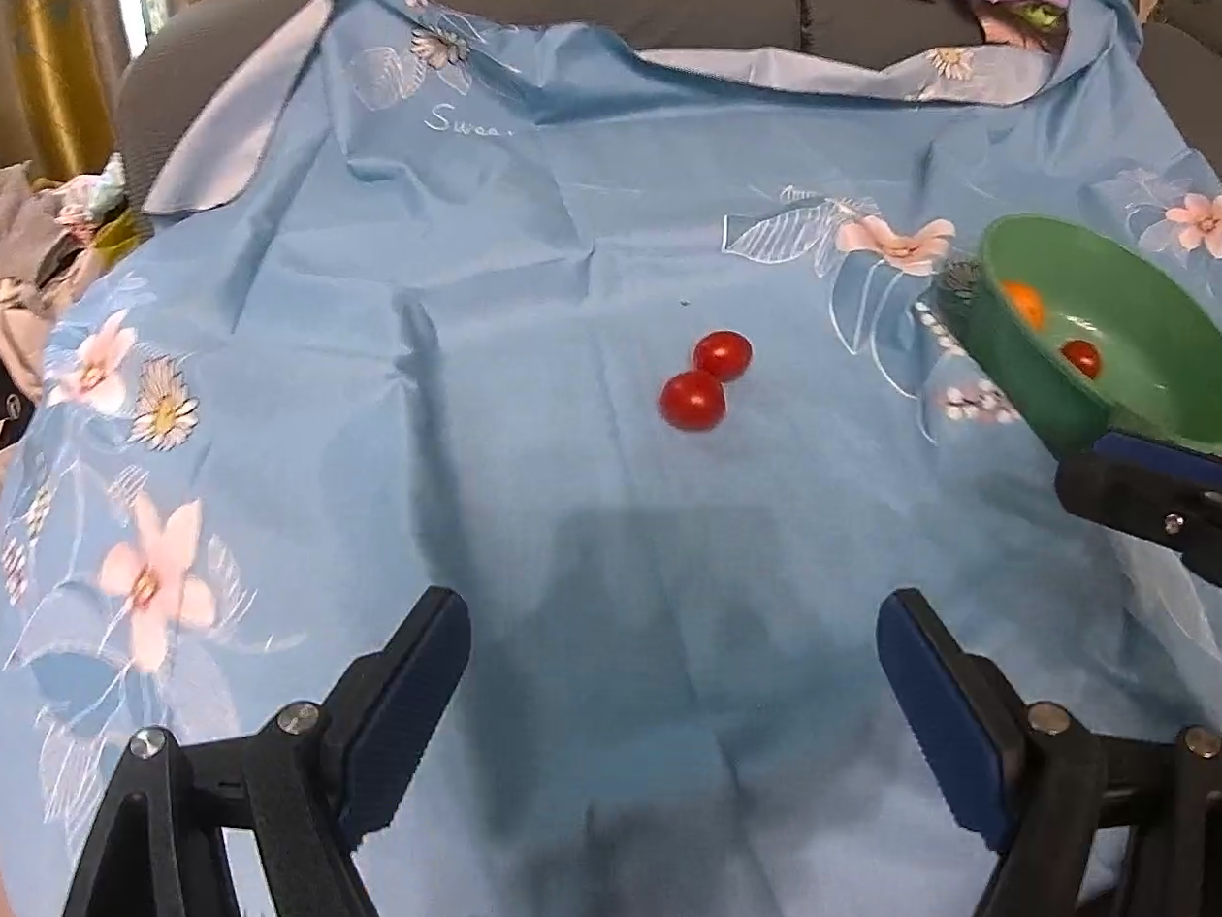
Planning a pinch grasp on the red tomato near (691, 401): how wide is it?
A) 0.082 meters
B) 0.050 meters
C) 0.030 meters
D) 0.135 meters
C
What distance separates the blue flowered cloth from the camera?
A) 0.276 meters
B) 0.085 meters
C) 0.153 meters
A
